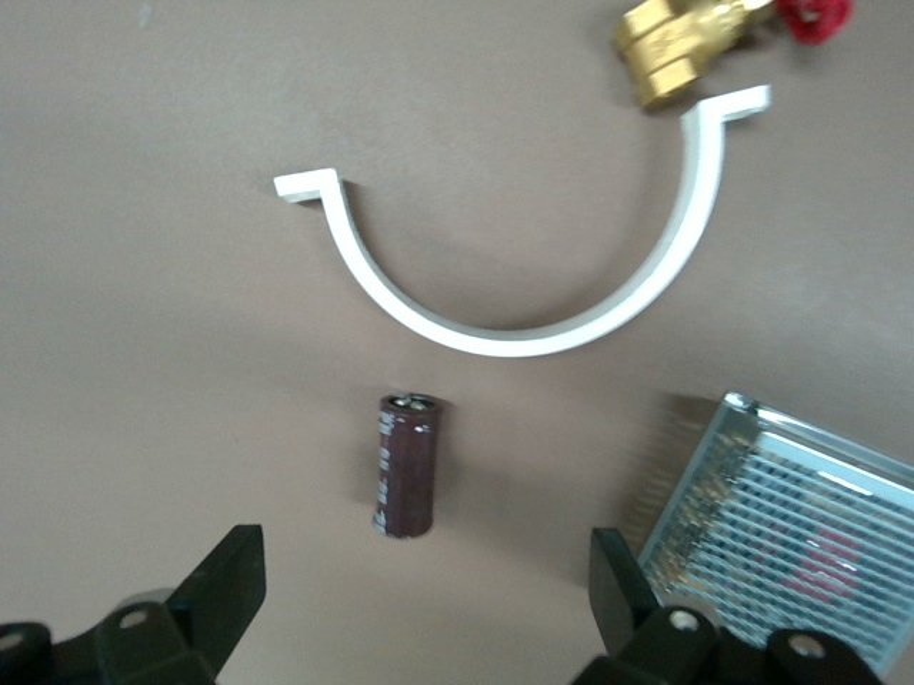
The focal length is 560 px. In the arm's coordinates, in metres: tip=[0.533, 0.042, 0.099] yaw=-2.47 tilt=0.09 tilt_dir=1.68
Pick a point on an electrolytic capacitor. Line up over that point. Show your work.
Electrolytic capacitor: at (406, 463)
Where the gripper would land: (451, 440)
Gap right in the picture: about -0.018 m
Gap up in the picture: about -0.001 m
Picture right, in the arm's axes = (cos(yaw), sin(yaw)) = (cos(-2.47), sin(-2.47)) = (-0.783, -0.622)
Picture up, in the arm's axes = (-sin(yaw), cos(yaw)) = (0.622, -0.783)
Move = gap right * picture right + gap up * picture up = -0.018 * (-0.783, -0.622) + (-0.001) * (0.622, -0.783) = (0.013, 0.012) m
Goal = tip + move = (0.533, 0.042) + (0.013, 0.012) = (0.546, 0.054) m
Distance to move = sqrt(0.013^2 + 0.012^2) = 0.018 m
Lined up before the move (within 0.02 m)? 0.018 < 0.02, so yes
